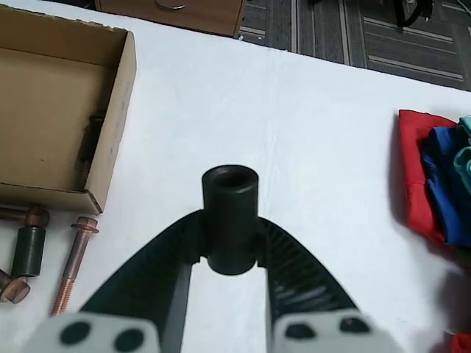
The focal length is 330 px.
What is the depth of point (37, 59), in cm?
31.5
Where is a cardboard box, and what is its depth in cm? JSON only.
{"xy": [68, 70], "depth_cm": 31.7}
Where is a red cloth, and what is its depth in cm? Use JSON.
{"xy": [416, 124], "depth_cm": 36.5}
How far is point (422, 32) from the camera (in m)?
1.633
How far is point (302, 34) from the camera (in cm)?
143.8
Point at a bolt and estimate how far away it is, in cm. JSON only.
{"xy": [85, 226], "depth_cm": 25.3}
